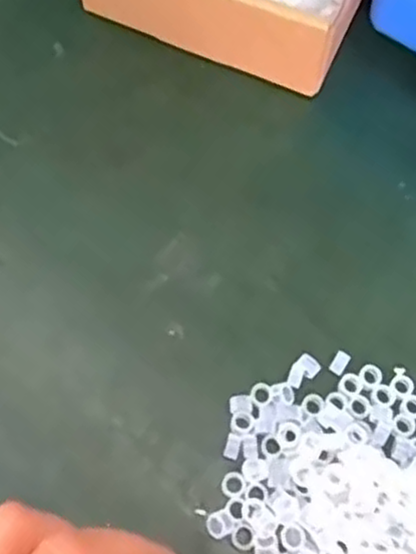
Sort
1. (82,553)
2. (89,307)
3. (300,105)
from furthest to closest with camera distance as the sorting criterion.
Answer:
(300,105) → (89,307) → (82,553)

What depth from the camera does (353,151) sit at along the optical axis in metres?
0.34

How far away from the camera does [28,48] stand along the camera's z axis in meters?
0.36

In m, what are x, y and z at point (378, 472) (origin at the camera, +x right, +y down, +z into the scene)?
(0.061, 0.069, 0.278)

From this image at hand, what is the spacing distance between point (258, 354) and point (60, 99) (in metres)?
0.15

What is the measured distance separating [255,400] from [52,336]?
0.09 metres

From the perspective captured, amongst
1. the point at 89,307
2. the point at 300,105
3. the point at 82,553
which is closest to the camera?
the point at 82,553

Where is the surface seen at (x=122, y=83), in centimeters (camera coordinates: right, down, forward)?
(-4.2, -9.5, 35.5)

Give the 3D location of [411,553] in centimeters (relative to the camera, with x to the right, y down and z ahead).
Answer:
(7.0, 9.4, 27.1)

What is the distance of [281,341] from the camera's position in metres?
0.30

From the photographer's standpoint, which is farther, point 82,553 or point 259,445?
point 259,445

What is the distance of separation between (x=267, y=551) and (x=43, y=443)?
0.295ft

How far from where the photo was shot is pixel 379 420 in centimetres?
29.2

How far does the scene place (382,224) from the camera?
12.83 inches

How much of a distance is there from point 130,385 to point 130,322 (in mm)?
26

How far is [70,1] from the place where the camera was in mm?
369

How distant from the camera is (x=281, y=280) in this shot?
1.030 ft

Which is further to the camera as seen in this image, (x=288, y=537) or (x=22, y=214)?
(x=22, y=214)

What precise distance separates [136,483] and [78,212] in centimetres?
11.6

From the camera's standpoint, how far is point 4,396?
294mm

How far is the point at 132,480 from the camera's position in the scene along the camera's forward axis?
0.29 meters

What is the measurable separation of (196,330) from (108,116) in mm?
115

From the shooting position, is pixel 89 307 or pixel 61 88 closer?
pixel 89 307
